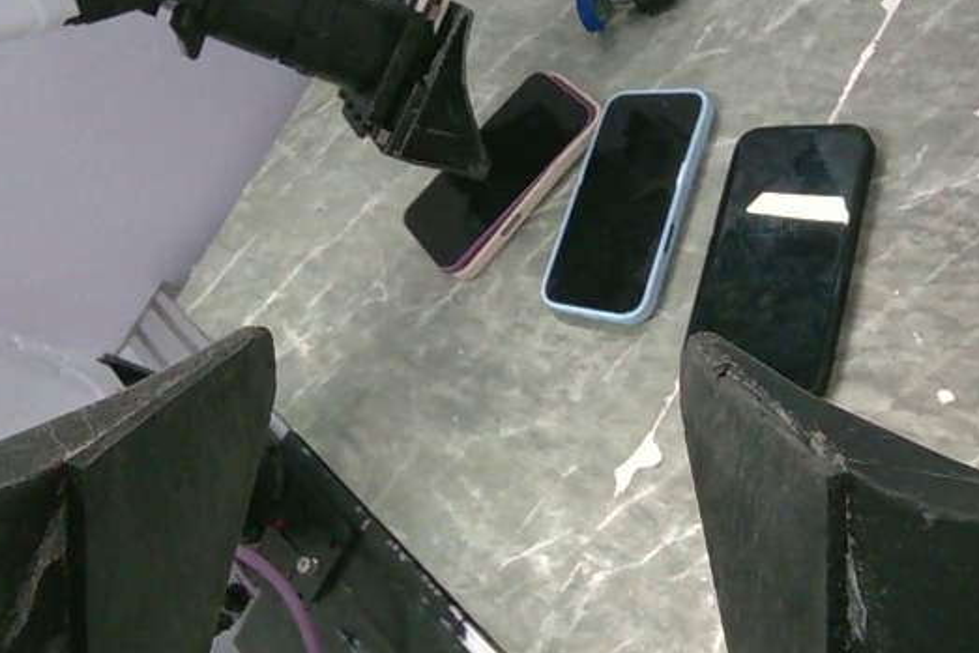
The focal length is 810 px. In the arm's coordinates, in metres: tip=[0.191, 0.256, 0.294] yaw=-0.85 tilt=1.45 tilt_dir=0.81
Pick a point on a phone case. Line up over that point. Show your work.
Phone case: at (641, 313)
Where the gripper would land: (890, 569)
Error right in the picture ≈ -0.097 m
Error up in the picture ≈ 0.144 m
Picture right, in the arm's axes = (cos(yaw), sin(yaw)) = (cos(-0.85), sin(-0.85)) = (0.660, -0.751)
Picture up, in the arm's axes = (-sin(yaw), cos(yaw)) = (0.751, 0.660)
Move = error right · picture right + error up · picture up = -0.097 · (0.660, -0.751) + 0.144 · (0.751, 0.660) = (0.044, 0.168) m
Goal = tip + move = (0.191, 0.256) + (0.044, 0.168) = (0.235, 0.424) m
Length of the move = √(0.044² + 0.168²) = 0.174 m
Lined up to begin with (within 0.02 m)? 0.174 ≥ 0.02, so no
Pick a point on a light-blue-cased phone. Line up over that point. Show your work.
Light-blue-cased phone: at (607, 266)
Where the gripper would land: (890, 569)
Error right in the picture ≈ -0.115 m
Error up in the picture ≈ 0.178 m
Picture right, in the arm's axes = (cos(yaw), sin(yaw)) = (cos(-0.85), sin(-0.85)) = (0.660, -0.751)
Picture up, in the arm's axes = (-sin(yaw), cos(yaw)) = (0.751, 0.660)
Move = error right · picture right + error up · picture up = -0.115 · (0.660, -0.751) + 0.178 · (0.751, 0.660) = (0.058, 0.204) m
Goal = tip + move = (0.191, 0.256) + (0.058, 0.204) = (0.249, 0.460) m
Length of the move = √(0.058² + 0.204²) = 0.212 m
Lined up to begin with (within 0.02 m)? 0.212 ≥ 0.02, so no
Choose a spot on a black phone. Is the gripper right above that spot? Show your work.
Black phone: at (783, 244)
Where the gripper would land: (890, 569)
Error right in the picture ≈ -0.013 m
Error up in the picture ≈ 0.159 m
Picture right, in the arm's axes = (cos(yaw), sin(yaw)) = (cos(-0.85), sin(-0.85)) = (0.660, -0.751)
Picture up, in the arm's axes = (-sin(yaw), cos(yaw)) = (0.751, 0.660)
Move = error right · picture right + error up · picture up = -0.013 · (0.660, -0.751) + 0.159 · (0.751, 0.660) = (0.111, 0.115) m
Goal = tip + move = (0.191, 0.256) + (0.111, 0.115) = (0.302, 0.371) m
Length of the move = √(0.111² + 0.115²) = 0.160 m
Lined up (within 0.02 m)? 0.160 ≥ 0.02, so no
